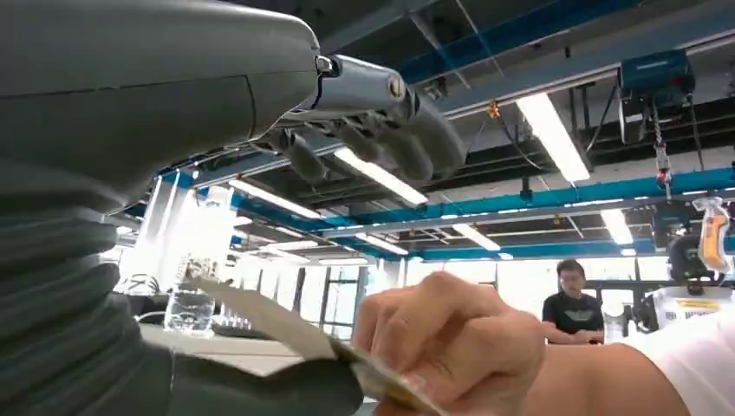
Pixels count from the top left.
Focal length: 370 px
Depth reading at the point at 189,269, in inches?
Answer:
~21.0 inches
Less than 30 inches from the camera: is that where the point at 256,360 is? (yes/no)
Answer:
Yes
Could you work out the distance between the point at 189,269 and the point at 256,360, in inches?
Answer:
~7.1 inches
